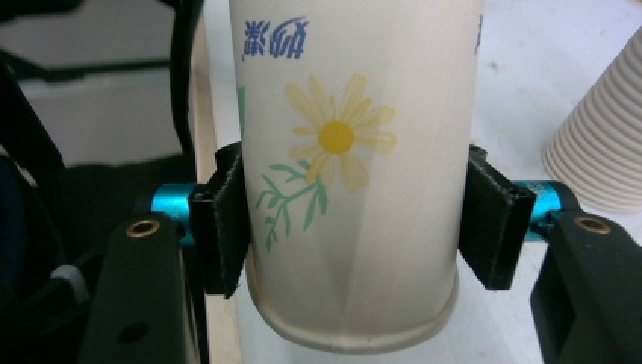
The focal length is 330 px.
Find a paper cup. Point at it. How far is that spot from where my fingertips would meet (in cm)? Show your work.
Where the fingertips would meet: at (346, 200), depth ≈ 11.2 cm
Paper cup: at (355, 69), depth ≈ 6.8 cm
Ahead = object depth - fingertip depth = 6.8 - 11.2 = -4.4 cm
Right of the fingertips ≈ -0.2 cm
Down from the fingertips ≈ -3.0 cm
Distance = sqrt(ahead^2 + right^2 + down^2) = sqrt((-4.4)^2 + (-0.2)^2 + (-3.0)^2) = 5.3 cm
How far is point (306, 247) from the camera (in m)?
0.080
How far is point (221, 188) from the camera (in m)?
0.080
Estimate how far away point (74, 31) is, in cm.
156.4
